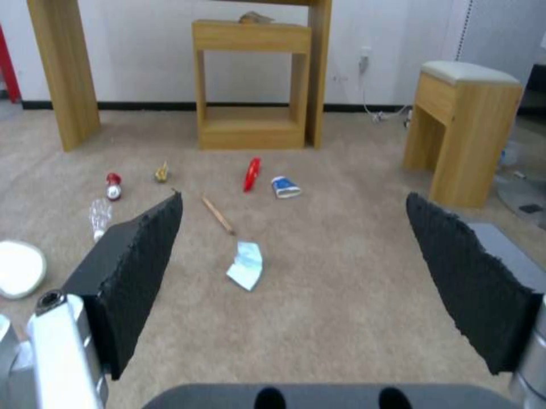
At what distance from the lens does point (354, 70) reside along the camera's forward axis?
7.021ft

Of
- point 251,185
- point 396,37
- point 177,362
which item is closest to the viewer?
point 177,362

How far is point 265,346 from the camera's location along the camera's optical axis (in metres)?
0.65

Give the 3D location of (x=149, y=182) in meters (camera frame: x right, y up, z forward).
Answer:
(-0.545, 0.069, 1.204)

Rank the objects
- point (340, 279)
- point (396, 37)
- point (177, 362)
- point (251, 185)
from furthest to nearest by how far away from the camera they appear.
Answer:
point (396, 37) → point (251, 185) → point (340, 279) → point (177, 362)

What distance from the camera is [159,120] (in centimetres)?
183.0

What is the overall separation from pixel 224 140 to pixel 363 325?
3.427ft

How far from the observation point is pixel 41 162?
1298 mm

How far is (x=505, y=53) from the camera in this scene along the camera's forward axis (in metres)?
1.53

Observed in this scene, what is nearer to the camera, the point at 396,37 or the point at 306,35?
the point at 306,35

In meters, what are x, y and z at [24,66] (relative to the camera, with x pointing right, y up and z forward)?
(-1.627, 0.671, 1.778)

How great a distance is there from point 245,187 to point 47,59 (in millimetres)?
1025

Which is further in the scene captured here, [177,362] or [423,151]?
[423,151]

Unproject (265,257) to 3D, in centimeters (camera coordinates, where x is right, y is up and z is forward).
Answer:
(-2.7, -13.0, 87.5)

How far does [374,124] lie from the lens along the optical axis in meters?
2.00

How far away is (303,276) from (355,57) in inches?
67.88

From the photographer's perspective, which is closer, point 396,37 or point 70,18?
point 70,18

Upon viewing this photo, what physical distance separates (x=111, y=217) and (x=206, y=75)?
4.004 feet

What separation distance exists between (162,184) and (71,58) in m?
0.81

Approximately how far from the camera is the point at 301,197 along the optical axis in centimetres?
115.8

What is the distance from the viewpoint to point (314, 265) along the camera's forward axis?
33.83 inches

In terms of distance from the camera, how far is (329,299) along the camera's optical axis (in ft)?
2.50

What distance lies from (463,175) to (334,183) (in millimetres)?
520
